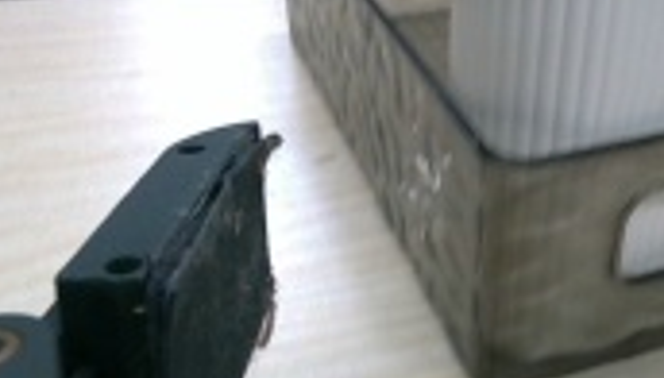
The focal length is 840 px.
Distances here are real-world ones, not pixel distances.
[INFO] dist the spot at [650, 337] to the spot at [453, 241]: 7 cm
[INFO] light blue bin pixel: Light blue bin not found
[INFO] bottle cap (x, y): No bottle cap visible
[INFO] more distant: the bin located at [492, 217] or the spot at [40, 352]: The bin located at [492, 217]
